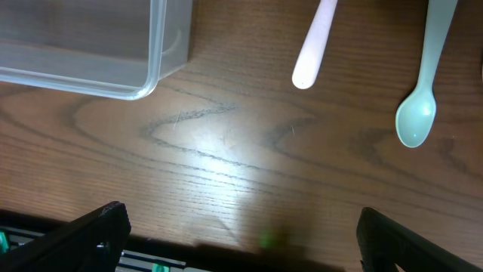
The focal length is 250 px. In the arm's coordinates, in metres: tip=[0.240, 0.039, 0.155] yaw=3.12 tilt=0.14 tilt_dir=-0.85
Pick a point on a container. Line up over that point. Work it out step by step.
Container: pixel (98, 47)
Going straight down, the gripper lands at: (255, 116)
Offset right in the image ≈ -0.161 m
Offset up in the image ≈ 0.068 m
Image right, in the arm's axes = (cos(yaw), sin(yaw)) = (cos(3.12), sin(3.12)) = (-1.000, 0.022)
Image up, in the arm's axes = (-sin(yaw), cos(yaw)) = (-0.022, -1.000)
Move = offset right × image right + offset up × image up = -0.161 × (-1.000, 0.022) + 0.068 × (-0.022, -1.000) = (0.160, -0.072) m
New position = tip + move = (0.240, 0.039) + (0.160, -0.072) = (0.400, -0.033) m
Distance to move = √(0.160² + (-0.072)²) = 0.175 m
Lined up before the move (within 0.02 m)? 0.175 ≥ 0.02, so no
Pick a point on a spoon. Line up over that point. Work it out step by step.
Spoon: pixel (416, 110)
Going straight down, the gripper lands at: (255, 116)
Offset right in the image ≈ 0.149 m
Offset up in the image ≈ 0.013 m
Image right, in the arm's axes = (cos(yaw), sin(yaw)) = (cos(3.12), sin(3.12)) = (-1.000, 0.022)
Image up, in the arm's axes = (-sin(yaw), cos(yaw)) = (-0.022, -1.000)
Move = offset right × image right + offset up × image up = 0.149 × (-1.000, 0.022) + 0.013 × (-0.022, -1.000) = (-0.149, -0.010) m
New position = tip + move = (0.240, 0.039) + (-0.149, -0.010) = (0.091, 0.029) m
Distance to move = √((-0.149)² + (-0.010)²) = 0.149 m
Lined up before the move (within 0.02 m)? 0.149 ≥ 0.02, so no
